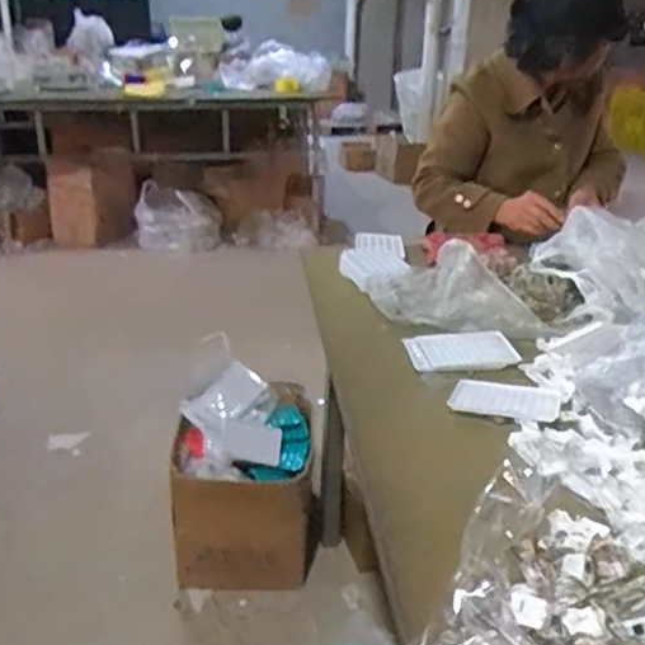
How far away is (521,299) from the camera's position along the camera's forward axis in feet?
3.647

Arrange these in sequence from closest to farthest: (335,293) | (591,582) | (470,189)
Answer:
1. (591,582)
2. (335,293)
3. (470,189)

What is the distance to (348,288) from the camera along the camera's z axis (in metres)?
1.312

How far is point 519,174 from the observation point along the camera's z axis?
1698 mm

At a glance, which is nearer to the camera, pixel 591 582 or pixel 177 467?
pixel 591 582

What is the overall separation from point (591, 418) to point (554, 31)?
989 mm

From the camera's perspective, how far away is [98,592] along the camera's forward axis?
155.2 centimetres

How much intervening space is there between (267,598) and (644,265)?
1010mm

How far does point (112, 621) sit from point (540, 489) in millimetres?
1117

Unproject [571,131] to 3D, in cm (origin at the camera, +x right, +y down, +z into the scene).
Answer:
(57.8, -44.2, 167.8)

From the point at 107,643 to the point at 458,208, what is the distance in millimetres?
1201

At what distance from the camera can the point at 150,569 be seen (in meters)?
1.586

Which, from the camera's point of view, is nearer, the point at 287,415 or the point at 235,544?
the point at 235,544

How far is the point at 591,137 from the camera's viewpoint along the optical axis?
1.701 m

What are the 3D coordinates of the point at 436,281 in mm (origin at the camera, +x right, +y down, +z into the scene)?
(192, -70, 1221)

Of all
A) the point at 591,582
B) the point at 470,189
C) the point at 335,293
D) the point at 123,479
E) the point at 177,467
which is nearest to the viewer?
the point at 591,582

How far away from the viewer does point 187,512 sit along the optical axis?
1.501 metres

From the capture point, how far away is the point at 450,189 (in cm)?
167.0

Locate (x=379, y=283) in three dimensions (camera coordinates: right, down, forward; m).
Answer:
(0.095, -0.065, 1.221)

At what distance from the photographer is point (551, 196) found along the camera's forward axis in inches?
66.45

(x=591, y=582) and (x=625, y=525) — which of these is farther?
(x=625, y=525)

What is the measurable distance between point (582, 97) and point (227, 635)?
140.7 cm

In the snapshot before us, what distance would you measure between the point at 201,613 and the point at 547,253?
3.334ft
